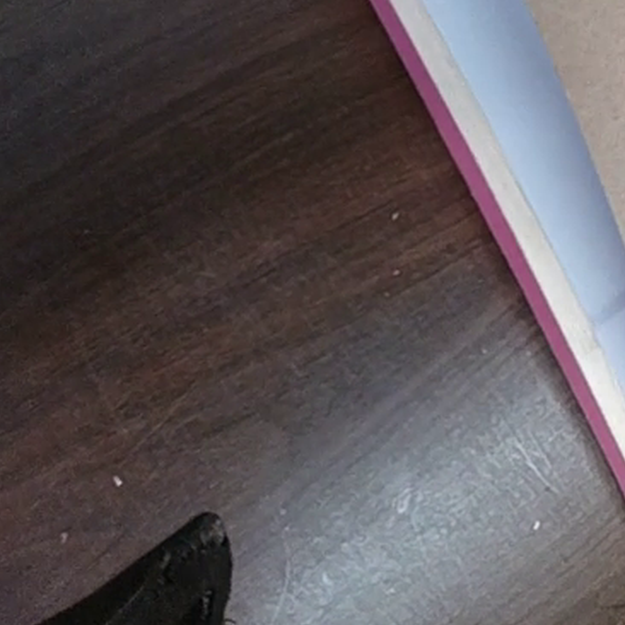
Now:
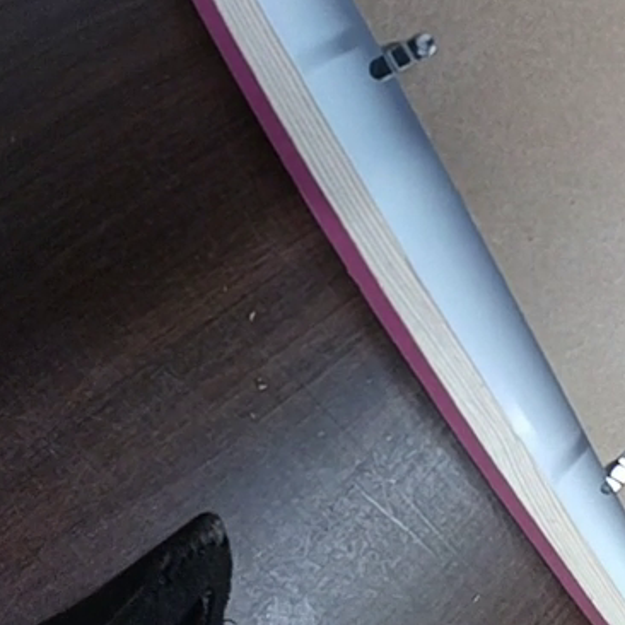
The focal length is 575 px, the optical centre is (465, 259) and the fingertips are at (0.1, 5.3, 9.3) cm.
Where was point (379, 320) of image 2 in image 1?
[491, 231]
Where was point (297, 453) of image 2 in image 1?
[418, 329]
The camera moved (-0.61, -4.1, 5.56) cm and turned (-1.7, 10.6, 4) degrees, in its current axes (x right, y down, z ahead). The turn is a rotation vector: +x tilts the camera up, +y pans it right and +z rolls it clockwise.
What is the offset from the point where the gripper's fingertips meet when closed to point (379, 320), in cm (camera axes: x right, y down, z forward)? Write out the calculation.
In image 1: (491, 231)
Lens distortion: small
Corrected for the turn = (491, 231) rotated by (1.7, -10.6, -4) degrees = (381, 215)
Shift in y = 215 - 320 = -105 px
Pixels from centre = 215 - 259 = -44 px
Depth = (focal length × move down - pixels from centre × move ahead) / shift = (575 × (-4.1) - (-44) × 5.56) / (-105) = (-2357.5 - (-244.64)) / (-105) = -2112.86 / (-105) = 20.1 cm
Right of the camera = (x - centre x) × depth / focal length = (379 - 465) × 20.1 / 575 = -3.0 cm
Down from the camera = (y - centre y) × depth / focal length = (320 - 259) × 20.1 / 575 = 2.1 cm
Offset = (right, down, depth) - fingertips = (-3.0, 2.1, 20.1) - (0.1, 5.3, 9.3) = (-3.1, -3.2, 10.8) cm
Would closing now pinch that exact spot? no
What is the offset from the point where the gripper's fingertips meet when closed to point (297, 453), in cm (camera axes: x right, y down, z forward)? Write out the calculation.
In image 1: (418, 329)
Lens distortion: too large to triangulate
Estimated depth ≈ 18.7 cm
Right of the camera ≈ -5.8 cm
Down from the camera ≈ 6.7 cm
Offset = (right, down, depth) - fingertips = (-5.8, 6.7, 18.7) - (0.1, 5.3, 9.3) = (-5.9, 1.4, 9.4) cm
Would closing now pinch that exact spot? no
